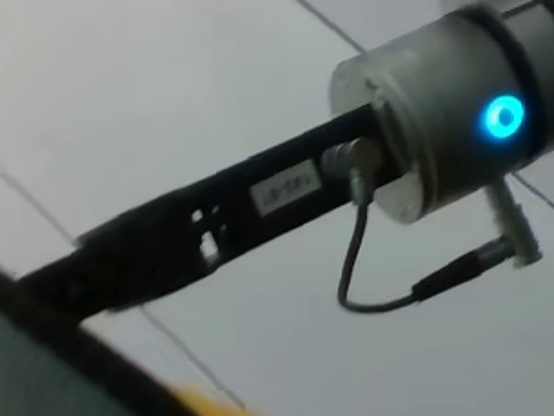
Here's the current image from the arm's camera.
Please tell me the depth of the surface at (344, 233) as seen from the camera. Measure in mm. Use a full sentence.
Measured from the camera, the surface at (344, 233) is 783 mm away.
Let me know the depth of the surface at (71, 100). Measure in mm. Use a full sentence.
The distance between the lens and the surface at (71, 100) is 801 mm.
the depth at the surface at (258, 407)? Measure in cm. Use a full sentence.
Measured from the camera, the surface at (258, 407) is 64 cm away.
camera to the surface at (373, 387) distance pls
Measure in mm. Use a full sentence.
From where the picture was taken, the surface at (373, 387) is about 681 mm away.
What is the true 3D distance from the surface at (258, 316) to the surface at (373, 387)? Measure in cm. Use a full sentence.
As the crow flies, the surface at (258, 316) to the surface at (373, 387) is 8 cm.
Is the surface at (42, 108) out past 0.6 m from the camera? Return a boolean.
true
